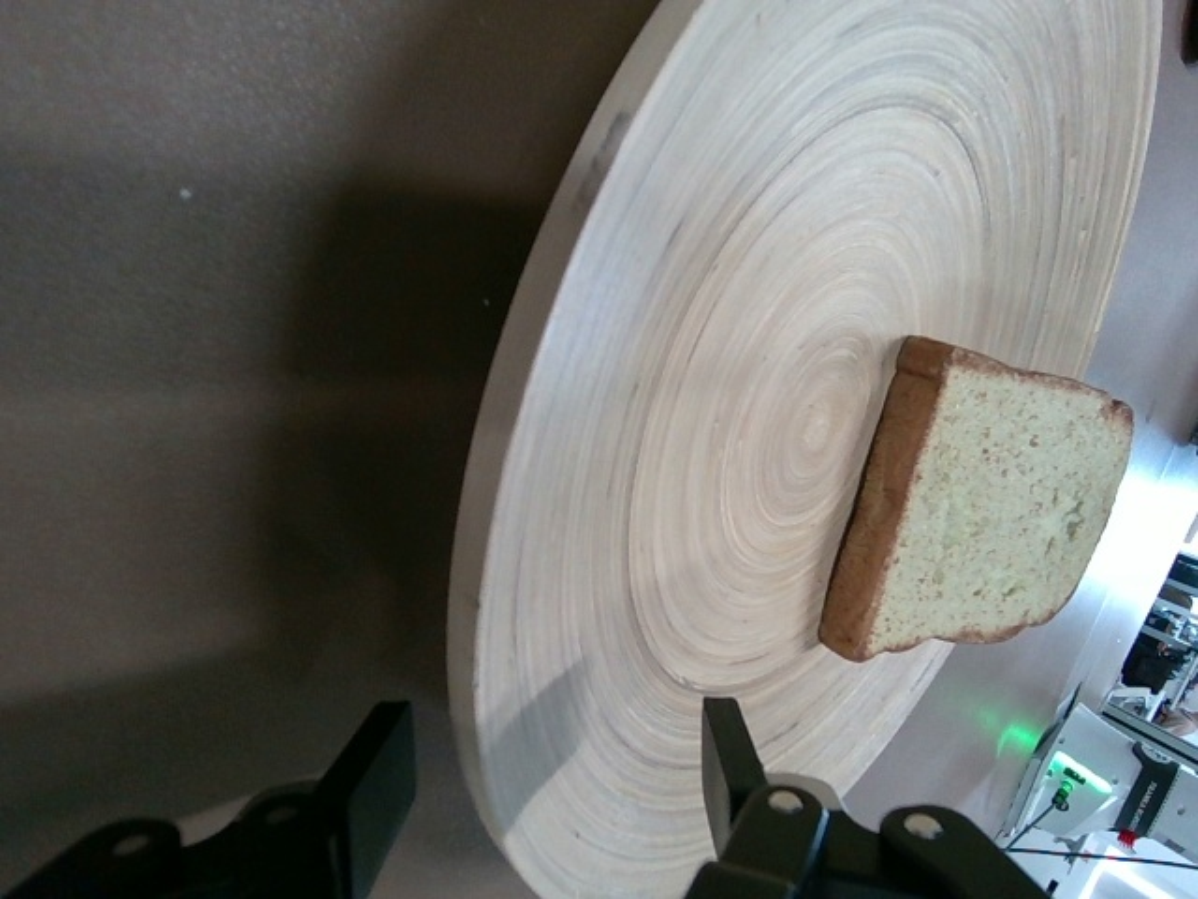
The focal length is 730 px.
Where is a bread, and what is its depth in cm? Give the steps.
Pixel: (996, 463)
Endpoints: (942, 638), (1024, 371)
Span in the image = √((1024 − 942)² + (638 − 371)²) = 279 px
Real span ≈ 10.5 cm
Distance = focal length × real span / span in the image = 730 × 10.5 / 279 = 27.5 cm
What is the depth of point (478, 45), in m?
0.125
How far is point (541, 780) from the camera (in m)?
0.150
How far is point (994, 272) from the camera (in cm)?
25.8
